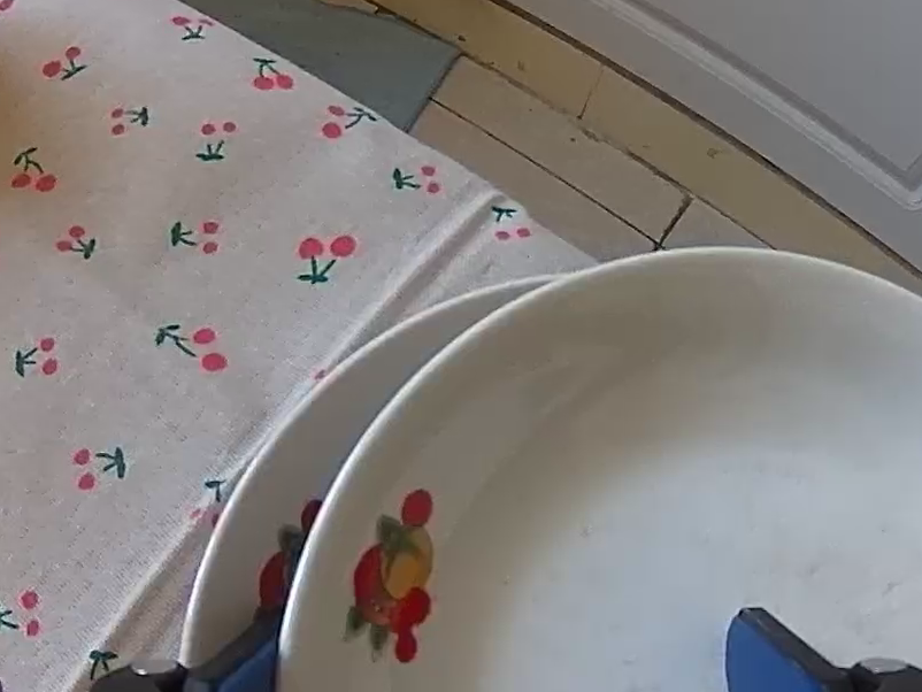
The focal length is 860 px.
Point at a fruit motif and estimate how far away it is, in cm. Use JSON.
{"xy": [394, 568], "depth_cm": 14.2}
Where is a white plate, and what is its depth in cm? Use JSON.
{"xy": [682, 438], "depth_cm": 16.5}
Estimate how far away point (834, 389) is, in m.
0.168
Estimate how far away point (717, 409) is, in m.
0.166
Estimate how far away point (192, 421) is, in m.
0.189
